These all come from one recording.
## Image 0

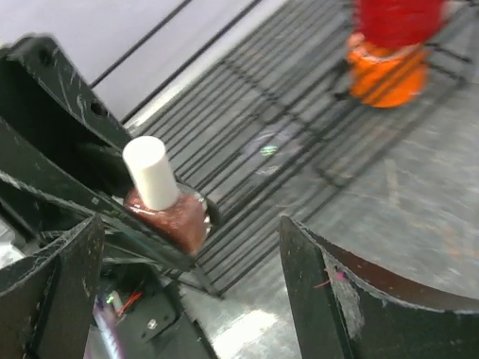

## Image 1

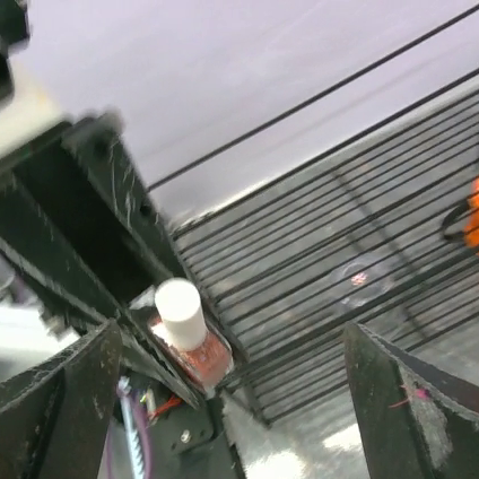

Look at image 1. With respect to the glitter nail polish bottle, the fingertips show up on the right side of the frame.
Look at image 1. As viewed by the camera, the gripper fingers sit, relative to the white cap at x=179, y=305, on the right.
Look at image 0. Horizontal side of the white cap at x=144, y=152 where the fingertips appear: right
